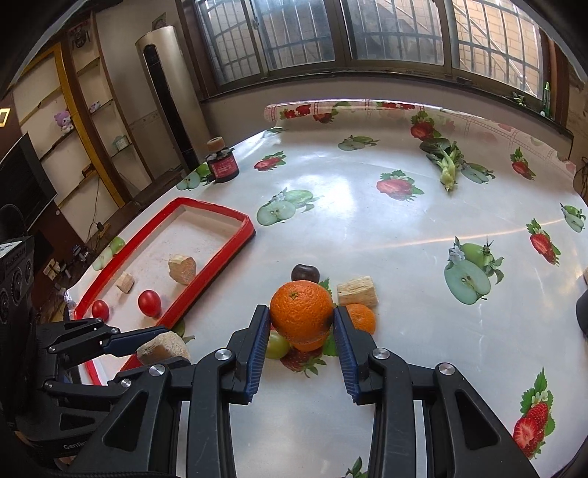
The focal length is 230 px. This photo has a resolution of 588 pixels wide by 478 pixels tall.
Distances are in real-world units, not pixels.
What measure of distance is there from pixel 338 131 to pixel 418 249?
1.379 feet

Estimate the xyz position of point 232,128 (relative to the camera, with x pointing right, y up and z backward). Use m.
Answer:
(-0.607, 1.126, -1.751)

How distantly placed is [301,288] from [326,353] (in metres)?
0.09

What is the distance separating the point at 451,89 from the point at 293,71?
3.472 feet

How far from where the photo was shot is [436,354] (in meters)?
0.16

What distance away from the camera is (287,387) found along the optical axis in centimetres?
16.6

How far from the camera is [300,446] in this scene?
12.9cm

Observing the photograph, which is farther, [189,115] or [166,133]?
[166,133]

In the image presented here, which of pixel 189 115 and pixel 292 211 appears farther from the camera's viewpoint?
pixel 189 115

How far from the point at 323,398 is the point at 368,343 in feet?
0.34

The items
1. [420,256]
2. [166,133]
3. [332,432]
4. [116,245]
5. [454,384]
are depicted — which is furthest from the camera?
[166,133]

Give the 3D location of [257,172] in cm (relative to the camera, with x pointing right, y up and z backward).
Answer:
(-8.7, 16.3, -43.4)

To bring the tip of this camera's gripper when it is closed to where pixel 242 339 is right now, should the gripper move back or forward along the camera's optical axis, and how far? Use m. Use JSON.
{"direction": "back", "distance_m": 0.038}

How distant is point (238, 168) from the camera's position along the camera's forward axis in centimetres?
44.6

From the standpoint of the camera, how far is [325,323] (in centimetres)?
11.5

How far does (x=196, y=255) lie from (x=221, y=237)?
44mm

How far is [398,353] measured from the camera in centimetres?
16.6

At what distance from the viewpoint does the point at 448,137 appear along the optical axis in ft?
1.29

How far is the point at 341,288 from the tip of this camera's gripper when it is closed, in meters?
0.08

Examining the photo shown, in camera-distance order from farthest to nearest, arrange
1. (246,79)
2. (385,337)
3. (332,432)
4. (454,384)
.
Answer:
(246,79)
(385,337)
(332,432)
(454,384)

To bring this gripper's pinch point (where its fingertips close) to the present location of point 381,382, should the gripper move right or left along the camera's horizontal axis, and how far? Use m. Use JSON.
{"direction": "right", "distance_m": 0.028}

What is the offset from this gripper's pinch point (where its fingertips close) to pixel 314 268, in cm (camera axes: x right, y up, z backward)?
(1.3, 2.2, -9.0)

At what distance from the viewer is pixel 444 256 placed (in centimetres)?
21.9

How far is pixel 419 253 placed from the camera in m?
0.23

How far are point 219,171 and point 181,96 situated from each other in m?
1.69

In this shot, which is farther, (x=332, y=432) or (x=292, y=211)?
(x=292, y=211)

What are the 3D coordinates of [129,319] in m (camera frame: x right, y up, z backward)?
(-0.236, -0.092, -0.237)
